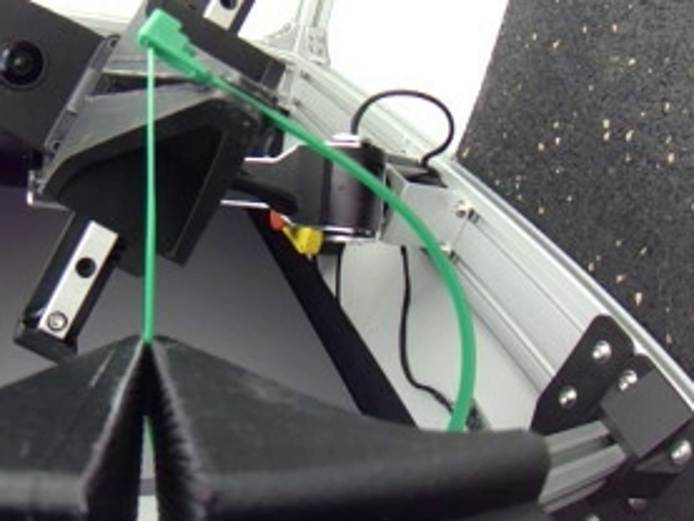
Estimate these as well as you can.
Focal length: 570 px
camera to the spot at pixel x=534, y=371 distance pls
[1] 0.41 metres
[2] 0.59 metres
[1]
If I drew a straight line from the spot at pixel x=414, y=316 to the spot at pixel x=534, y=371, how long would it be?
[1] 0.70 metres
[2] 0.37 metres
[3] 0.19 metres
[3]
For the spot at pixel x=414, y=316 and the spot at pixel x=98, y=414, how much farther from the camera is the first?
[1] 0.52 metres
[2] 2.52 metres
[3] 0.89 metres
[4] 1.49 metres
[1]
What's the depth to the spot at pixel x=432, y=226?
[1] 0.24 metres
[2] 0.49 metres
[2]
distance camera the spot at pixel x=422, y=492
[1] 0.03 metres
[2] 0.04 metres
[2]
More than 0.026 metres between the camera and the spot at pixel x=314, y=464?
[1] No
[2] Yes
[2]
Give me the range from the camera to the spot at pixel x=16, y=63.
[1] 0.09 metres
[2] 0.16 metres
[2]
